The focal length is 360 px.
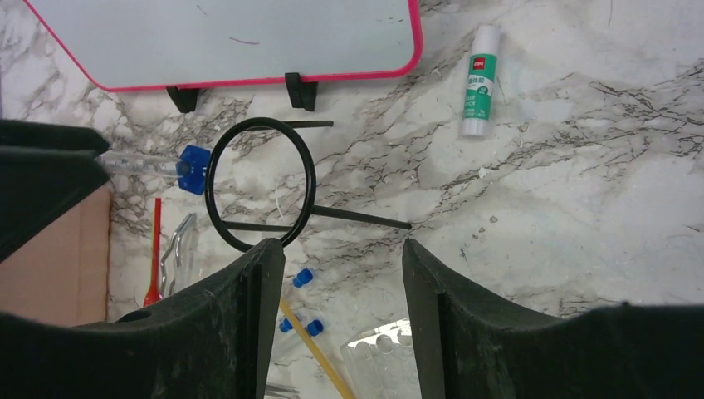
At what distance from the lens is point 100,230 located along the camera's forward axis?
0.453 meters

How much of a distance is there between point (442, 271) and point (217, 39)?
0.995ft

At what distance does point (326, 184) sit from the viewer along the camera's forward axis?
0.336 m

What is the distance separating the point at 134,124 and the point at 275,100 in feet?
0.708

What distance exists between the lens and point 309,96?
32.7 centimetres

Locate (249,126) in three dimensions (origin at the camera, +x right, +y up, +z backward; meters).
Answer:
(-0.063, 0.045, -0.218)

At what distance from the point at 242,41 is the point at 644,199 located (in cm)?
32.6

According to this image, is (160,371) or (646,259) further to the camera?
(646,259)

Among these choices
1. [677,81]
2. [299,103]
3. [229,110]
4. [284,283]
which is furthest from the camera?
[229,110]

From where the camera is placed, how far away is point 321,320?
0.338 metres

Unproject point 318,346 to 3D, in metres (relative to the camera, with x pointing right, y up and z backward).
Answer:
(-0.034, -0.136, -0.339)

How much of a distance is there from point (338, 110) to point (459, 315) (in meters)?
0.283

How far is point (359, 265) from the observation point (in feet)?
1.057

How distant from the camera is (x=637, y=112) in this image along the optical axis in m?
0.239

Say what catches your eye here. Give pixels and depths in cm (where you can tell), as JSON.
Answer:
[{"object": "ring", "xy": [207, 179]}, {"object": "green glue stick", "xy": [479, 79], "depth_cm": 26.2}]

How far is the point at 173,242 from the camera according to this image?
1.324ft

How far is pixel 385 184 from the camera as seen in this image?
312mm

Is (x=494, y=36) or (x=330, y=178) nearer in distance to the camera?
(x=494, y=36)
